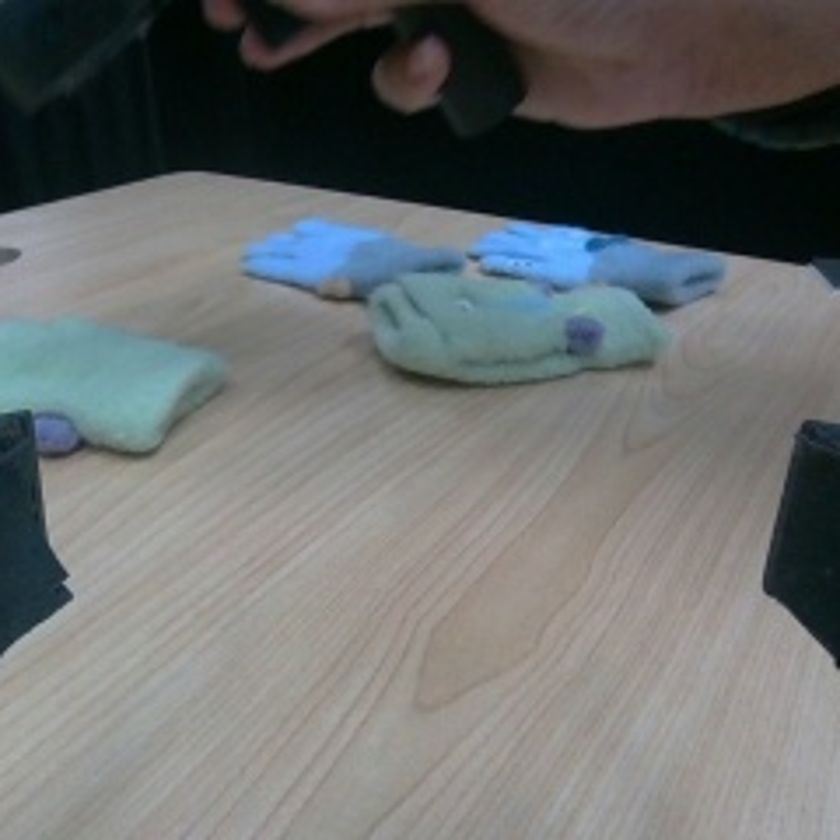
To guide a person at the camera from the blue glove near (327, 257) to the soft green fuzzy cloth toy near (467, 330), do I say go right or left?
right
When the blue glove and the soft green fuzzy cloth toy are slid together sideways, which edge of the soft green fuzzy cloth toy makes contact, right or left?
left
